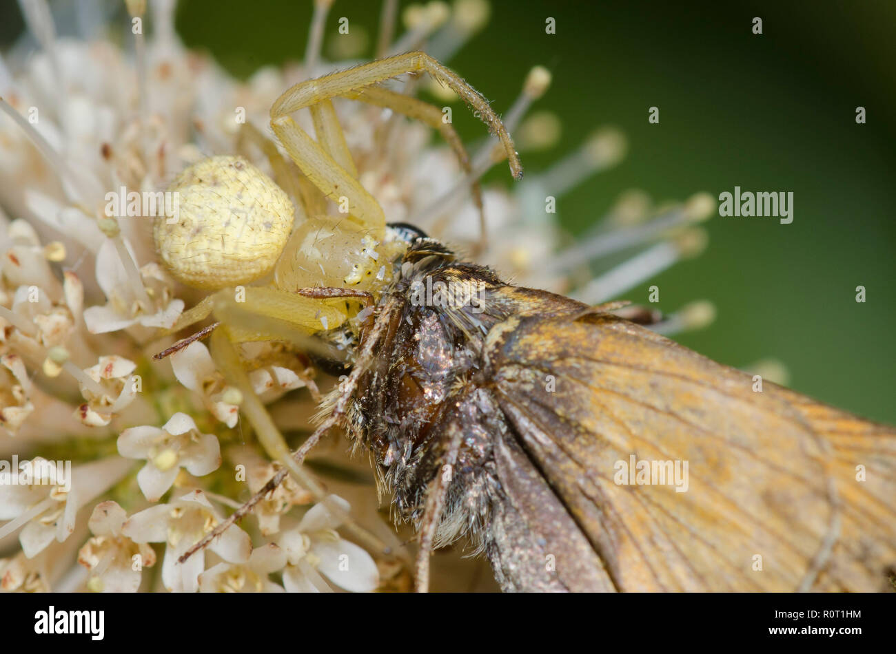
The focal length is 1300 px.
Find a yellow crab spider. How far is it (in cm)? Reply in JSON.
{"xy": [307, 252], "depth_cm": 4.8}
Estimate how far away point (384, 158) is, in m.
0.059
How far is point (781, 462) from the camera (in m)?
0.043
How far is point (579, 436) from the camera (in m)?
0.044
